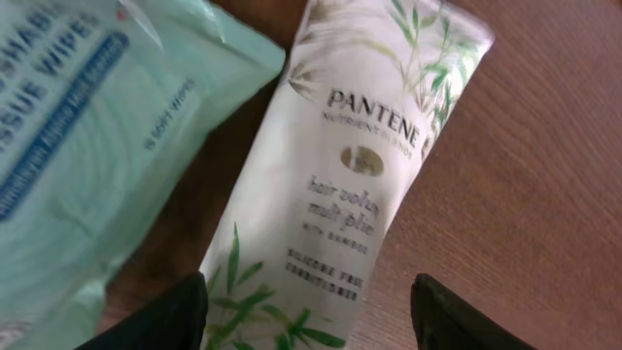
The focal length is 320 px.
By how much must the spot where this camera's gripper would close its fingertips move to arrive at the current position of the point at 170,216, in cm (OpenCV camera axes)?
(-5.0, -1.9, 2.1)

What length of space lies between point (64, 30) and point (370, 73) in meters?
0.074

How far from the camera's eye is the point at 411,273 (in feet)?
0.505

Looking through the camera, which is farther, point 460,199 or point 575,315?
point 575,315

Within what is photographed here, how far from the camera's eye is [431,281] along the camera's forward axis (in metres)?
0.086

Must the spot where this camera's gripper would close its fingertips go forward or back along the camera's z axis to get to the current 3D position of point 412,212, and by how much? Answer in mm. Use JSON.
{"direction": "forward", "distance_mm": 57}

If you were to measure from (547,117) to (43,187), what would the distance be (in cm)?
22.5

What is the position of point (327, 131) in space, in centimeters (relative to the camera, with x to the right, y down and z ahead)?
(0.5, -1.1, 7.9)

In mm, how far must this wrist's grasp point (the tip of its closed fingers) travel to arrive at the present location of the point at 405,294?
80

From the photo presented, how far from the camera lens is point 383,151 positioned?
0.082 metres

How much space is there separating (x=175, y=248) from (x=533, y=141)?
0.621 ft

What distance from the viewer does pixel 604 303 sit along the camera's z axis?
206 millimetres

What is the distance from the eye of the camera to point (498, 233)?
17.1 centimetres

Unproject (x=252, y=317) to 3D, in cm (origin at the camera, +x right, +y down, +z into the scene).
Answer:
(-1.4, 3.7, 8.0)

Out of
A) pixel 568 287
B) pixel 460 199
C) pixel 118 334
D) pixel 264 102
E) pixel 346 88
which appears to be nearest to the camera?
pixel 118 334

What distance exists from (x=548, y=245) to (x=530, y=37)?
0.391 feet

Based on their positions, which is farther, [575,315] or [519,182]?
[575,315]

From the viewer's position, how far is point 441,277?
160 millimetres

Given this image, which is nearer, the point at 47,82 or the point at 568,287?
the point at 47,82

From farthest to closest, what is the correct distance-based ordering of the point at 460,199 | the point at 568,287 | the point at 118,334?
1. the point at 568,287
2. the point at 460,199
3. the point at 118,334

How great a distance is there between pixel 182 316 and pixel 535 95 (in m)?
0.198

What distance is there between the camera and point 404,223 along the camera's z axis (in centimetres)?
15.0

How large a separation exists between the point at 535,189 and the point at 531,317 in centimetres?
7.6

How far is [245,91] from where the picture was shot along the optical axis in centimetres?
9.0

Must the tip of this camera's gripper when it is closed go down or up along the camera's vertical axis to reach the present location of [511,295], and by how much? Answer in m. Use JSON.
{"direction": "down", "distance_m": 0.034}

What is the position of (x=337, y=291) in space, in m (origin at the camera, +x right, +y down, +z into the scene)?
(0.008, 0.032, 0.085)

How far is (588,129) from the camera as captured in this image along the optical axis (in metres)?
0.188
